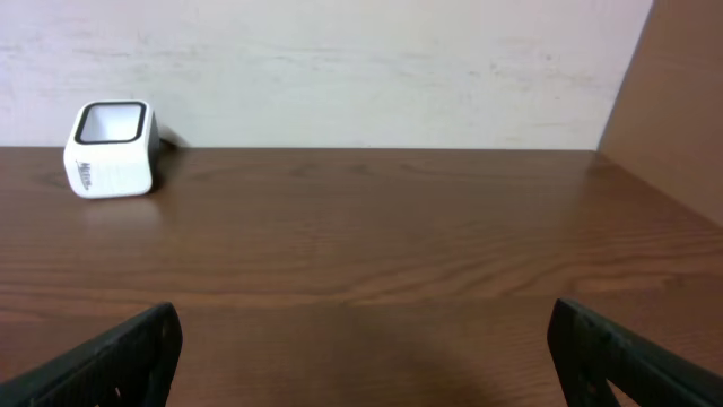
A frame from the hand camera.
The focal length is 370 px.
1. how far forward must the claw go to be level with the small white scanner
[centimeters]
Around 33.5 cm forward.
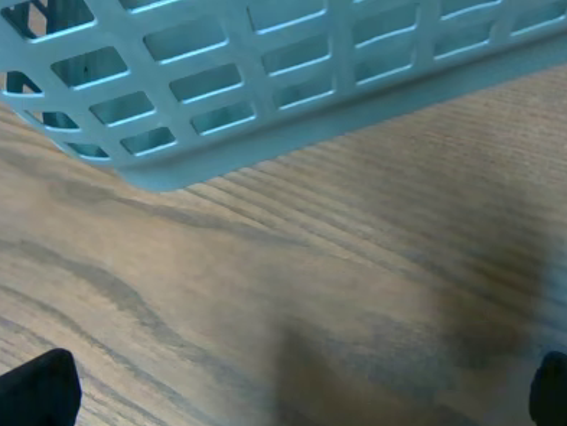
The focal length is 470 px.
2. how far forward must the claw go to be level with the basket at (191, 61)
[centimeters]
Around 9.8 cm forward.
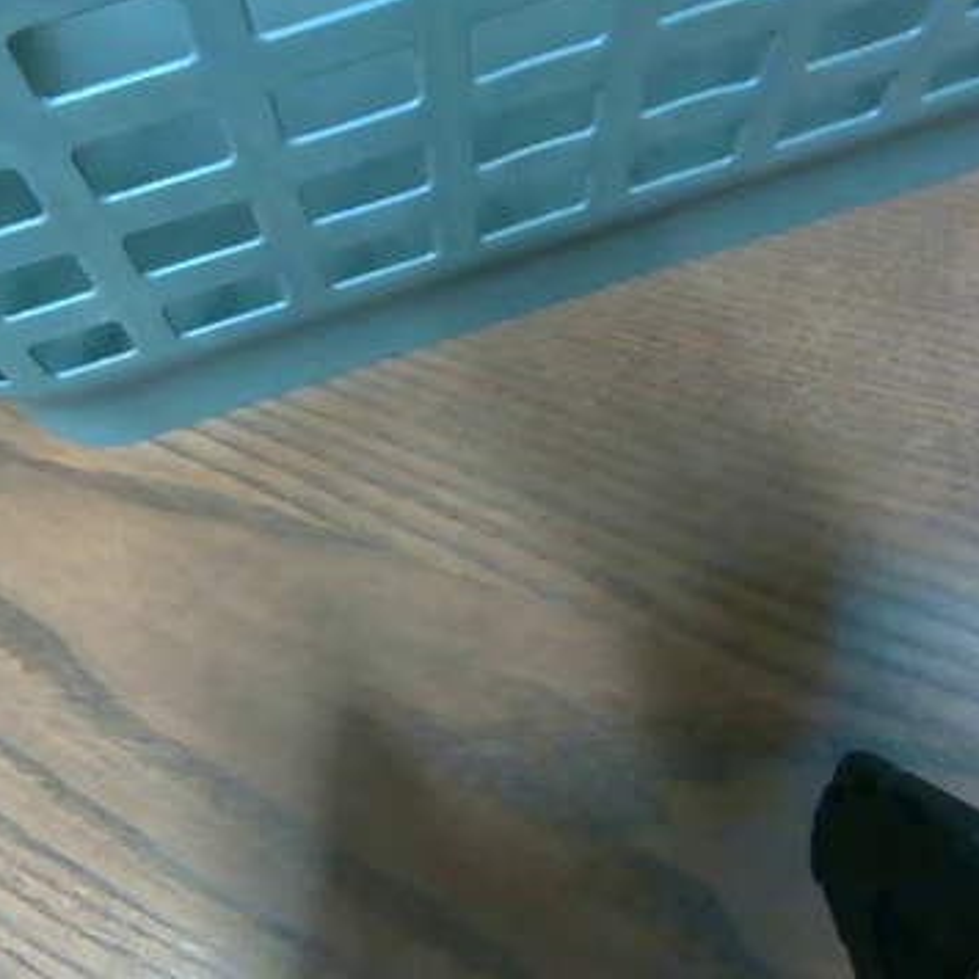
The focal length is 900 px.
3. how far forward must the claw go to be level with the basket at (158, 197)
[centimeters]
Around 9.7 cm forward.
